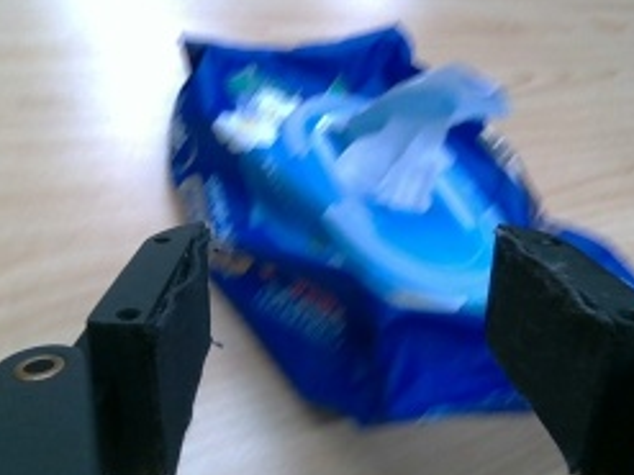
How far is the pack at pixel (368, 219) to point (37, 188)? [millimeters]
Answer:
127
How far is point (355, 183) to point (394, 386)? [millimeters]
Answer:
79
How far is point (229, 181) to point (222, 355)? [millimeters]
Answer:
62
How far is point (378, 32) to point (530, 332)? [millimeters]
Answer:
205
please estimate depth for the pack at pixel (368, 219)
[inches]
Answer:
7.0
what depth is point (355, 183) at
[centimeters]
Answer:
19.1
